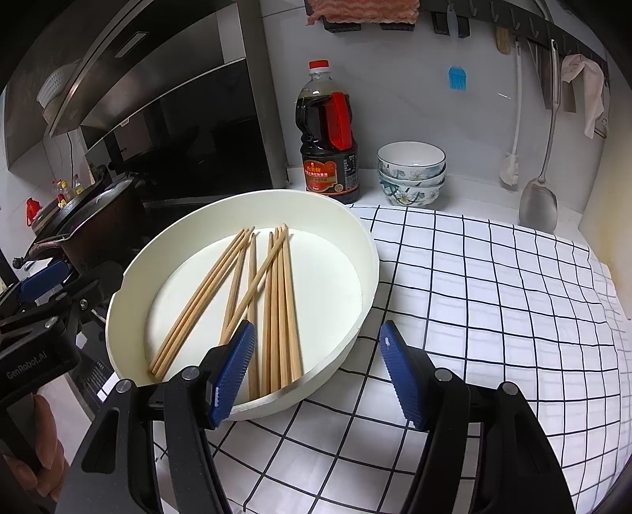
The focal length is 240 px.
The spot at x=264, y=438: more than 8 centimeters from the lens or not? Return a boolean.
True
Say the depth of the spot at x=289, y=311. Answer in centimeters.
Estimated at 23 centimeters.
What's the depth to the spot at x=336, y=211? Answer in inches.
11 inches.
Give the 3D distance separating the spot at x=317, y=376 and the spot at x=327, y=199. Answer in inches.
roughly 8 inches
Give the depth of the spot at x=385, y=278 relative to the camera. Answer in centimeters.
28 centimeters.
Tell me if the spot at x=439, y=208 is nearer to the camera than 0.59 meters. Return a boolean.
True
